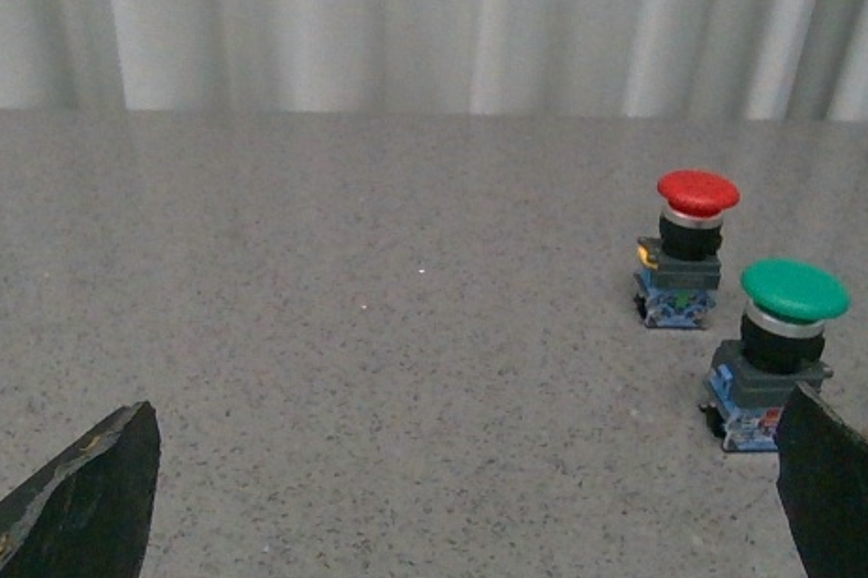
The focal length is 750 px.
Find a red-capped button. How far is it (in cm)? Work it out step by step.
Position in the image: (697, 194)
Edges: (664, 195), (739, 195)
Size in the image = 739 − 664 = 75 px
Real size ≈ 3.5 cm
Distance from the camera = focal length × real size ÷ size in the image = 750 × 3.5 ÷ 75 = 35.0 cm
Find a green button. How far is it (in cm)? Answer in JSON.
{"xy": [793, 289], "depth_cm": 28.0}
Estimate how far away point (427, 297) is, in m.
0.411
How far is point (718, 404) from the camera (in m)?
0.311
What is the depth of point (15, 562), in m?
0.068
